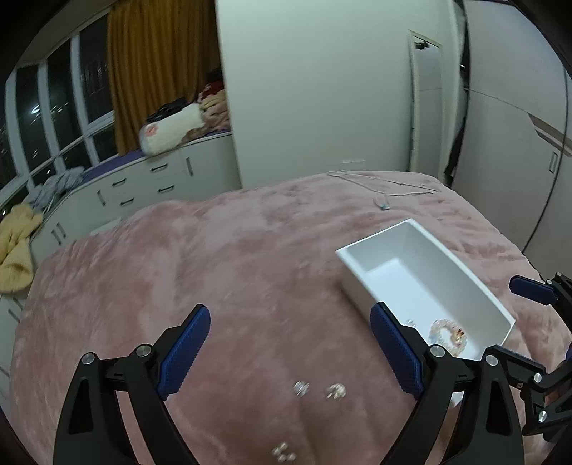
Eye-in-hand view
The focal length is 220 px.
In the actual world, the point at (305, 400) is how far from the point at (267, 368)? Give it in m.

The distance is about 0.073 metres.

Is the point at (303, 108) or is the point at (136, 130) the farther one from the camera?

That's the point at (136, 130).

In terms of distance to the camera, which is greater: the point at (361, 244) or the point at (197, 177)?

Probably the point at (197, 177).

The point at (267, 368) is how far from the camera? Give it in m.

Estimated at 0.283 metres.

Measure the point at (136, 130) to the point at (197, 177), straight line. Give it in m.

Around 0.821 metres.

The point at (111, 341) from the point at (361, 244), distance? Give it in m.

Somewhere around 0.462 metres.

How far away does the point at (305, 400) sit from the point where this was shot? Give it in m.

The point at (305, 400) sits about 0.251 metres away.

